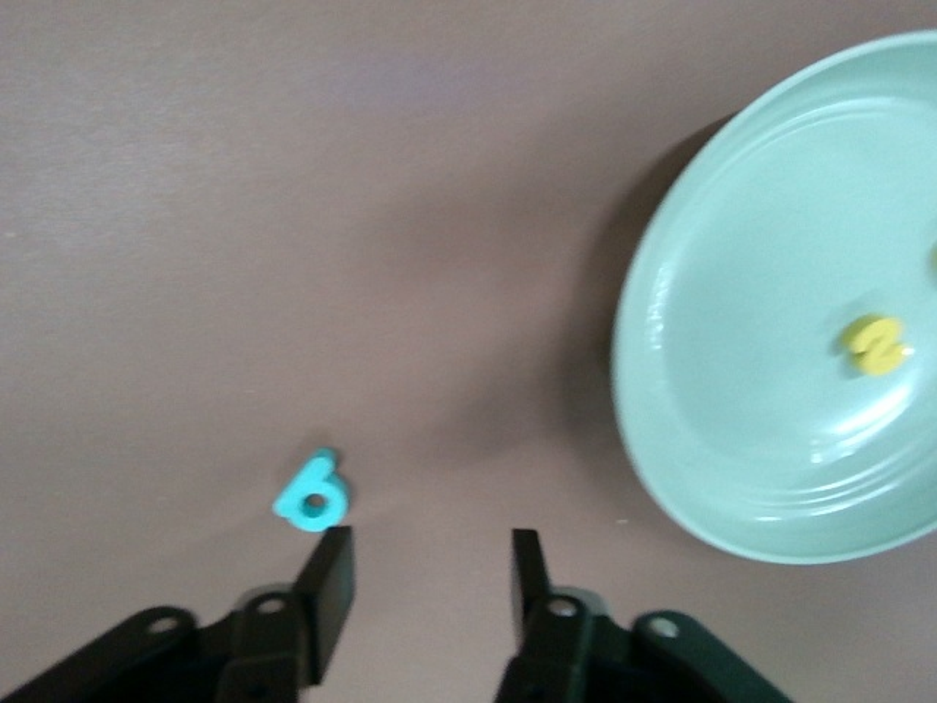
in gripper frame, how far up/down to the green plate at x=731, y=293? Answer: Up by 7.6 centimeters.
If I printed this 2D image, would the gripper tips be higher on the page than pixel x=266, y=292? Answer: No.
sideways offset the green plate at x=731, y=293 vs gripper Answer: Right by 11.2 centimeters.
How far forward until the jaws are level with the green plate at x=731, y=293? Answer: 6.3 centimeters.
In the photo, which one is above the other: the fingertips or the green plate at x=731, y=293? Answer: The green plate at x=731, y=293.
